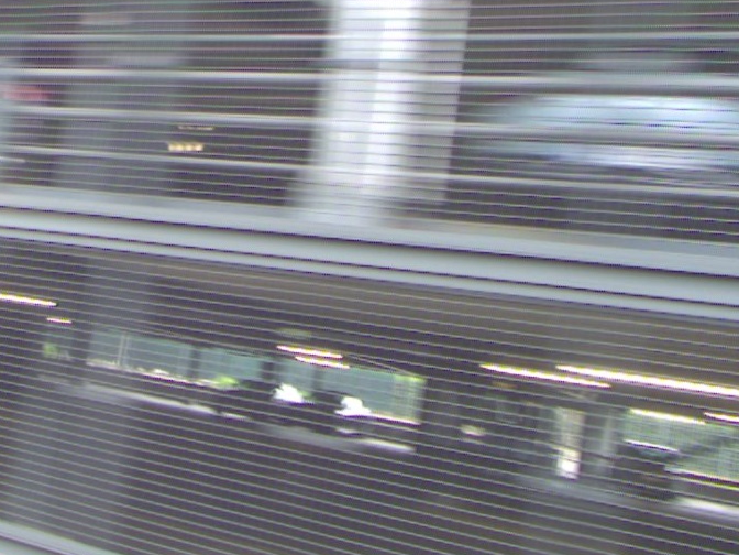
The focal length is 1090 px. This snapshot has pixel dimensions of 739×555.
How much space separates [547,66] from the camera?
5412 mm

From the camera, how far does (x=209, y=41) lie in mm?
6103

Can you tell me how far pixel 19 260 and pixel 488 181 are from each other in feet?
9.95

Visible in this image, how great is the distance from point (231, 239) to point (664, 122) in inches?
81.9

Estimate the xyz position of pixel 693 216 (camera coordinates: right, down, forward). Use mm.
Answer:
(1567, -290, 5858)

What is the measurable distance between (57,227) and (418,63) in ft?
7.11

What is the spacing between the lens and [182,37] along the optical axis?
20.2 feet

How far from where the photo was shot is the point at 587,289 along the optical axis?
5.00m

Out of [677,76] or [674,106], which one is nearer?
[677,76]

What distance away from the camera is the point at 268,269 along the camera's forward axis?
18.2ft

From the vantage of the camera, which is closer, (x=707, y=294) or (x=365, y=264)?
(x=707, y=294)

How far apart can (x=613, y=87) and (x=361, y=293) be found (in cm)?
168

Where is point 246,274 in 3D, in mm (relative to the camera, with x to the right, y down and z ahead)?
(-707, -13, 6168)

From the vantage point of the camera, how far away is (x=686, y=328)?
17.5ft

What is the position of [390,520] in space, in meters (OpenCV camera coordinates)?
(0.23, 3.13, 14.83)

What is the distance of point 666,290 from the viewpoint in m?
4.91

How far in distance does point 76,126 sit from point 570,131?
8.87 feet

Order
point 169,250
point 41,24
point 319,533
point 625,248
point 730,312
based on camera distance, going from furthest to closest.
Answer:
1. point 319,533
2. point 41,24
3. point 169,250
4. point 625,248
5. point 730,312

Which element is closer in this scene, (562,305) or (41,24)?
(562,305)

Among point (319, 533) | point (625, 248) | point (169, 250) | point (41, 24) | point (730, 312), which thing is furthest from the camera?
point (319, 533)

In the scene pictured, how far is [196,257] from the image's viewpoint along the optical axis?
5643 millimetres

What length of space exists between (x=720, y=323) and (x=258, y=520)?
873 cm

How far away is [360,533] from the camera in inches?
515
